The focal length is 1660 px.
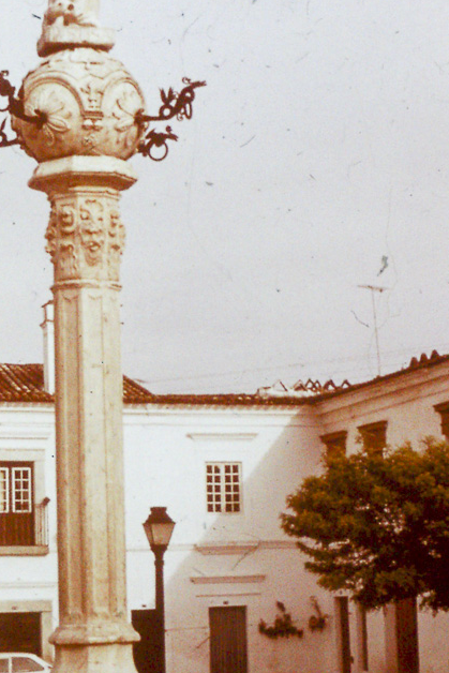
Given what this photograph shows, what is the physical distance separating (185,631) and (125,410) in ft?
15.2

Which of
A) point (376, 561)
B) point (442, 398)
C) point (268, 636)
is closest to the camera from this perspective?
point (376, 561)

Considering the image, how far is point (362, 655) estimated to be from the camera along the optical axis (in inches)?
1283

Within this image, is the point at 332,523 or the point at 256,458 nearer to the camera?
the point at 332,523

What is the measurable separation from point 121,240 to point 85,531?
1.56 meters

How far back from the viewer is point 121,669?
845 centimetres

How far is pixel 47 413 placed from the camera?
32652mm

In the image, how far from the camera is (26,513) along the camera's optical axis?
1291 inches

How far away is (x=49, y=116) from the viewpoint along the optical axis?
875cm

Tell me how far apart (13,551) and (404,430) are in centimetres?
807

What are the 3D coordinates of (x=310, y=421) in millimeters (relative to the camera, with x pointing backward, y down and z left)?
(-35187, 1795, -1806)

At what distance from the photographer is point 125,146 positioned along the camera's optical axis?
8.91 meters

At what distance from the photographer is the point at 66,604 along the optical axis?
854cm

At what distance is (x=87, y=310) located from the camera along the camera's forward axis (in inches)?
341

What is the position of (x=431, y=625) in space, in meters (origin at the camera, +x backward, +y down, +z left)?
(-28.65, 4.93, -3.53)

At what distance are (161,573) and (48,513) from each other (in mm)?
15351

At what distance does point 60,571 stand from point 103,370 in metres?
1.05

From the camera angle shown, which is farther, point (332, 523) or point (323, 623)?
point (323, 623)

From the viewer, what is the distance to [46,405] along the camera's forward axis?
3284 cm

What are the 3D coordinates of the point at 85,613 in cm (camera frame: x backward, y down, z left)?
(-843, 140, 70)

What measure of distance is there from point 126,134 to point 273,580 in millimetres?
26633

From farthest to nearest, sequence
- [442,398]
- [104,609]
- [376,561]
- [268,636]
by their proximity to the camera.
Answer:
[268,636] → [442,398] → [376,561] → [104,609]

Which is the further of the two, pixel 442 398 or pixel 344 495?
pixel 442 398
